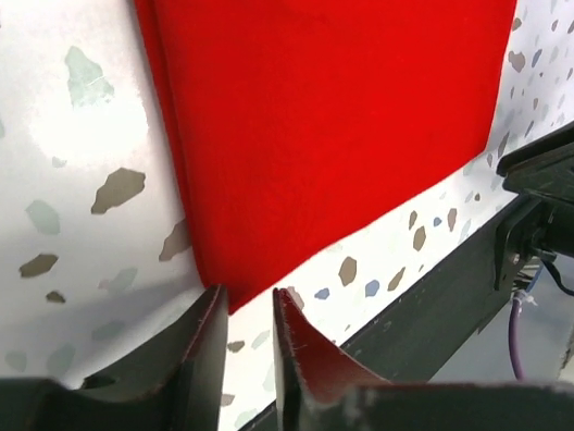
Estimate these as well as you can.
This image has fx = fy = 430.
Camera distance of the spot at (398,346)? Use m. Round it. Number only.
0.30

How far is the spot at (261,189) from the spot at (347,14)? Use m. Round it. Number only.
0.08

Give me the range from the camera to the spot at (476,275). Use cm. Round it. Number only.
36

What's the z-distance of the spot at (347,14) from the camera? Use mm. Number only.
164

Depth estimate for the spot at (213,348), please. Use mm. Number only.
106

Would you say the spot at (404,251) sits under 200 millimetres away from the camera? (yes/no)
no

